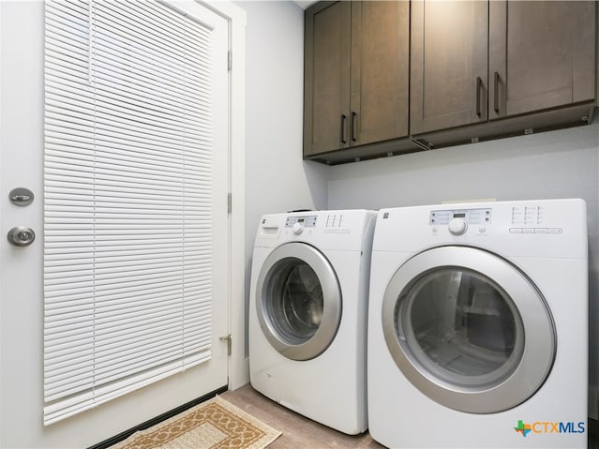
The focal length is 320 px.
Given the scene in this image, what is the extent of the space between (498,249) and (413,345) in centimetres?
46

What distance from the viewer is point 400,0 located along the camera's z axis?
1635 millimetres

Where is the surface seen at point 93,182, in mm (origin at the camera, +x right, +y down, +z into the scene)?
(-789, -161, 1214)

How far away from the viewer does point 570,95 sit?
122 cm

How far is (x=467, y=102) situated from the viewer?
4.75 feet

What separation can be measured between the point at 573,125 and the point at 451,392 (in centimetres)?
132

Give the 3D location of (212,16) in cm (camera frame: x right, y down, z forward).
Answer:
(-44, -105, 161)

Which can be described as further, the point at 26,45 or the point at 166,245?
the point at 166,245

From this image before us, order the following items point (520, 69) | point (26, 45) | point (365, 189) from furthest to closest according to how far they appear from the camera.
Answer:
1. point (365, 189)
2. point (520, 69)
3. point (26, 45)

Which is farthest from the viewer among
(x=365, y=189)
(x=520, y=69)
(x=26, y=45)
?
(x=365, y=189)

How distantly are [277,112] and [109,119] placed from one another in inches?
38.2

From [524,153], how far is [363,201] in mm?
923

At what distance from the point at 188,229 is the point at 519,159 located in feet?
5.51

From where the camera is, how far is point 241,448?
4.11ft

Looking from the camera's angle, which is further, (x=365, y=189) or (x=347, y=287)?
(x=365, y=189)

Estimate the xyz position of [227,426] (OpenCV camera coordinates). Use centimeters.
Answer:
(-32, 88, 139)

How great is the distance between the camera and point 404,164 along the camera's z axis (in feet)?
6.58

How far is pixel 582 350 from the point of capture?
91 centimetres

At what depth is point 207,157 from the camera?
160 cm

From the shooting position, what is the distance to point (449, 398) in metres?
1.07

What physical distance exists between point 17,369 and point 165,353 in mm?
513

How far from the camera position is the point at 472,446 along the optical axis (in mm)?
1035
